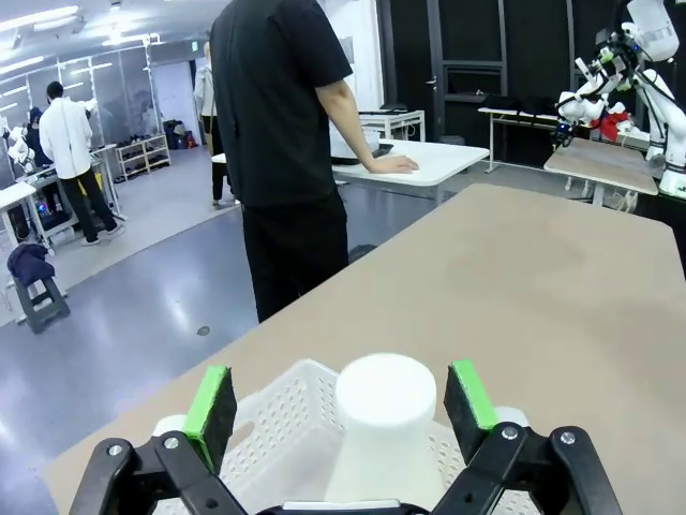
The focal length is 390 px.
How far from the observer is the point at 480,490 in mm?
78

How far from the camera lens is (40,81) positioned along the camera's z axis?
3.950 m

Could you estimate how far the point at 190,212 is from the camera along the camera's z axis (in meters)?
3.815

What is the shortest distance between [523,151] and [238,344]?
4.597 m

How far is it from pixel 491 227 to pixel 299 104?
0.613 m

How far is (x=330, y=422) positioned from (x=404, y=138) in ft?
13.823

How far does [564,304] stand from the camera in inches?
20.42

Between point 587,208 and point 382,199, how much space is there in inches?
120.49

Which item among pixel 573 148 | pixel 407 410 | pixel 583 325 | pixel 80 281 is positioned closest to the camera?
pixel 407 410

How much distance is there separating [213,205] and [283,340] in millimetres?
3741

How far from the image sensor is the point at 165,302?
7.681ft

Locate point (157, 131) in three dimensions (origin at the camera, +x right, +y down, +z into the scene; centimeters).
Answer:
(-318.9, -231.4, 591.4)

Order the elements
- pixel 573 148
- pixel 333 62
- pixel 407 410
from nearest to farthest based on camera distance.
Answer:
1. pixel 407 410
2. pixel 333 62
3. pixel 573 148

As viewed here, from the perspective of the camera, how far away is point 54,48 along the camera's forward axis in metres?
3.619

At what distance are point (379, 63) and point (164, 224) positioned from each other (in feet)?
12.012

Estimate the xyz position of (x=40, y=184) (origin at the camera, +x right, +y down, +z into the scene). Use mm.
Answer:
(-2980, -804, 2948)

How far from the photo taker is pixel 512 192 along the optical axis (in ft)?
3.217

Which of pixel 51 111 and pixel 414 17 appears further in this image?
pixel 414 17

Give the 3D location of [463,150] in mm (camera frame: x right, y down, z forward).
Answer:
(506, -474, 1505)

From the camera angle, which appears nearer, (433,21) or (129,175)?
(433,21)

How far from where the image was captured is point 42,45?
3306 millimetres

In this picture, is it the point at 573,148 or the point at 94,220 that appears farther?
the point at 94,220

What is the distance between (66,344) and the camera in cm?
192.6
